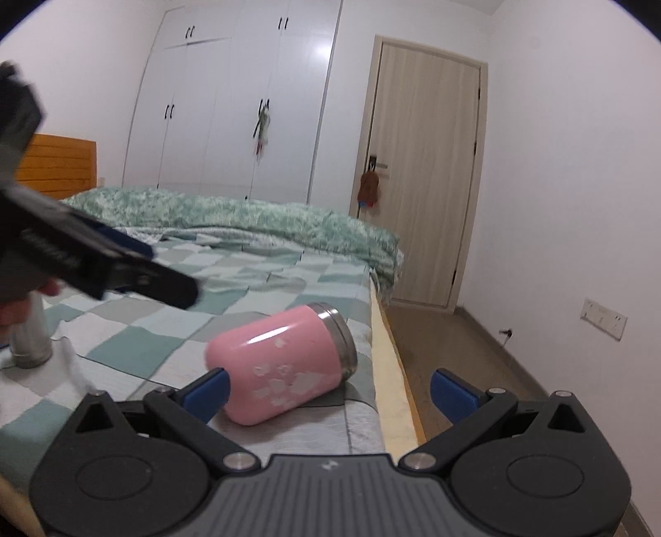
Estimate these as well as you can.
1. The spot at pixel <402, 201> is how far from the camera?
2.09 m.
2. Under 2.2 m from the camera, the spot at pixel <507, 299>?
Yes.
3. farther from camera: the spot at pixel <553, 141> or the spot at pixel <413, 137>?
The spot at pixel <413, 137>.
